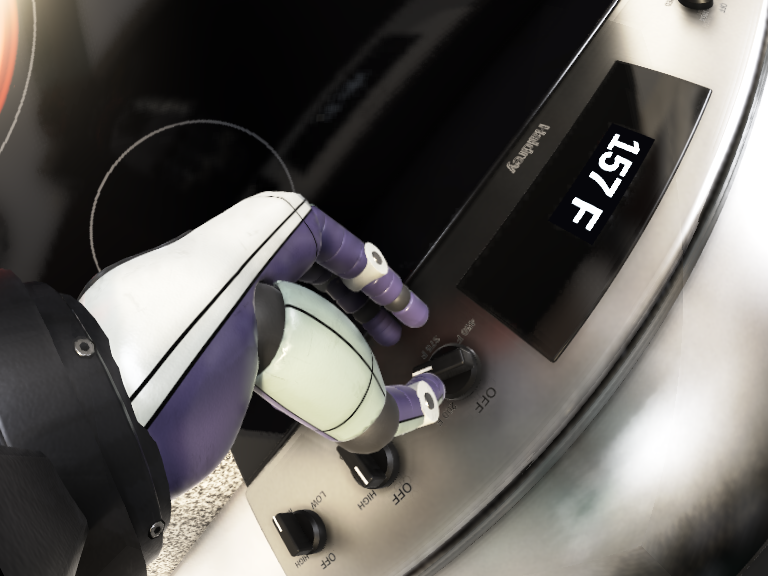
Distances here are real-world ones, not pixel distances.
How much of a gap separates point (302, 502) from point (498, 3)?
469mm

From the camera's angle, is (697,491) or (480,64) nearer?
(697,491)

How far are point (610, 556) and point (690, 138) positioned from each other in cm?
30.0

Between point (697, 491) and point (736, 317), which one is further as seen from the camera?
point (736, 317)

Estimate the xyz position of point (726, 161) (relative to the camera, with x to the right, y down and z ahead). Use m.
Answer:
(0.214, -0.079, 0.161)

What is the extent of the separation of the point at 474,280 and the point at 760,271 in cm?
24.7

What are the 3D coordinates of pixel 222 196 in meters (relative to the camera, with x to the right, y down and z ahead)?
(-0.115, -0.065, 0.250)

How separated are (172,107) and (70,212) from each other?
0.097 metres

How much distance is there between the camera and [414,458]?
0.220 meters

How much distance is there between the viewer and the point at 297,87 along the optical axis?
0.781 feet

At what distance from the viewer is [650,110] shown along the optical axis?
7.77 inches

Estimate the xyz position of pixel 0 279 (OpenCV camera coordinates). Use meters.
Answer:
(-0.057, -0.001, 0.036)

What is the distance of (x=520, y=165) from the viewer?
24.9 cm

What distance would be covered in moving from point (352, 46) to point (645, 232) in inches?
9.24

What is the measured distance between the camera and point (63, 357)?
0.038 metres

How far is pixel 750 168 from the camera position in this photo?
0.717 feet

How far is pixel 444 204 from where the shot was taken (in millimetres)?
290

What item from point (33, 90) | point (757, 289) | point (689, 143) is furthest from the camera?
point (757, 289)

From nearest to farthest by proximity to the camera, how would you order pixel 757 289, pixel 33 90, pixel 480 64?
pixel 33 90
pixel 757 289
pixel 480 64

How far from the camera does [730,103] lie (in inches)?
6.32

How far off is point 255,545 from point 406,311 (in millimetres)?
435

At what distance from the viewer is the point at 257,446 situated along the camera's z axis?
319 millimetres

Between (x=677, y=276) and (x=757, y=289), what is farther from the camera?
(x=757, y=289)
